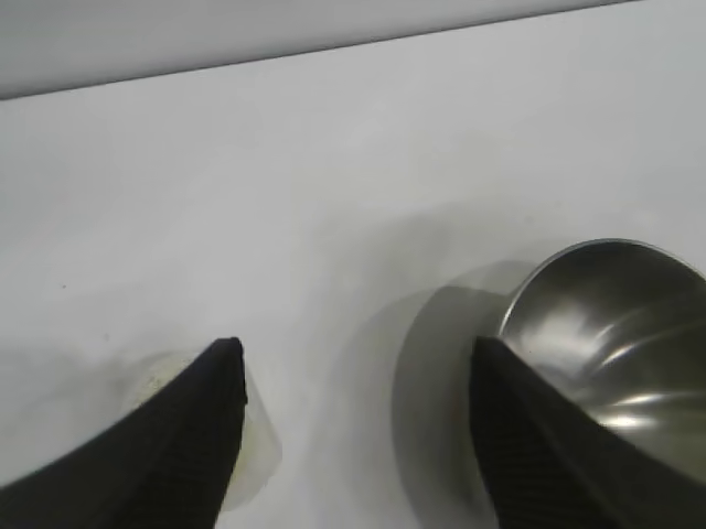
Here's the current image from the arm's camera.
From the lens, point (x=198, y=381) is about 9.8cm away.
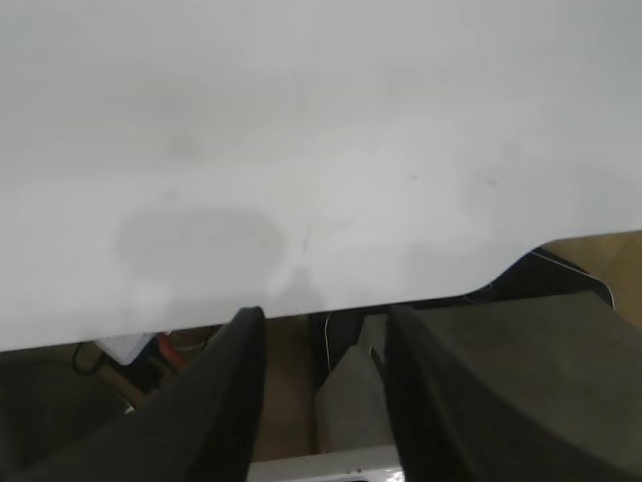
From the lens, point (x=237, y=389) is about 8.9cm away.
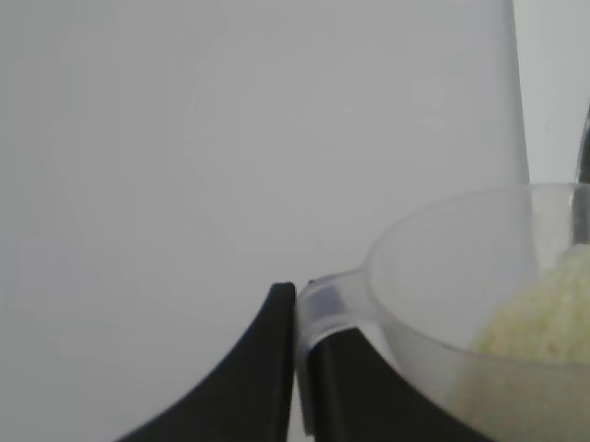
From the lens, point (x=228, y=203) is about 46.4cm away.
